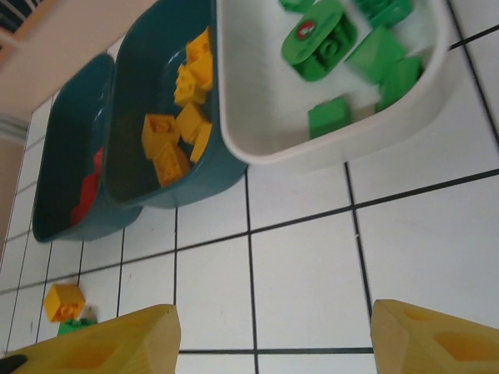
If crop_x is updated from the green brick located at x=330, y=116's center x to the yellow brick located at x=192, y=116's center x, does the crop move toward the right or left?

left

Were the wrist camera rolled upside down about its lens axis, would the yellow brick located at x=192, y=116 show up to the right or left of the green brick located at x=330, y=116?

right

